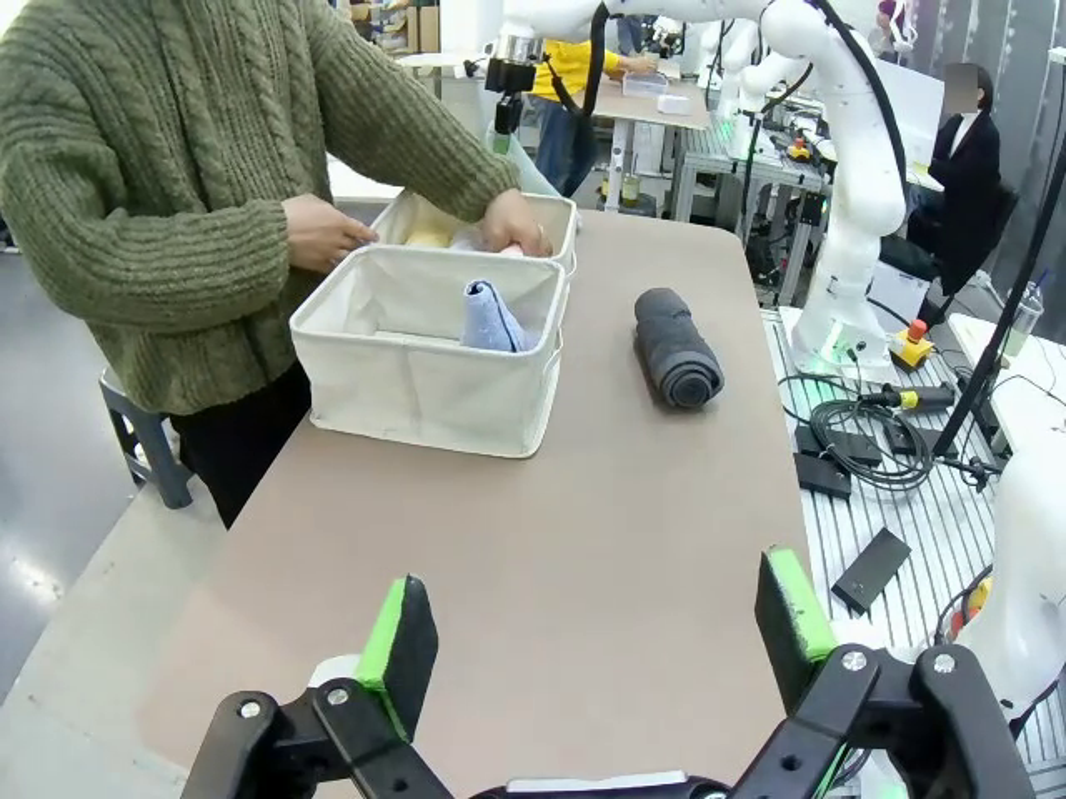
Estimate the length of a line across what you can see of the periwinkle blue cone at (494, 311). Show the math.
True span ≈ 6.5 cm
Opposite edges: (494, 285), (494, 350)
Span in pixels = 350 − 285 = 65 px
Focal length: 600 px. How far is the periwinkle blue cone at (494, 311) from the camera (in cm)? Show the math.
Depth = focal length × true span ÷ span in pixels = 600 × 6.5 ÷ 65 = 60.0 cm
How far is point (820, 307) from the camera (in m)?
1.05
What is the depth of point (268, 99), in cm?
58.6
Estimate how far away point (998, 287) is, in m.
3.10
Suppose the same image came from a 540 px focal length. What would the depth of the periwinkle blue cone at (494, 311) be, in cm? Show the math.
Depth = focal length × true span ÷ span in pixels = 540 × 6.5 ÷ 65 = 54.0 cm
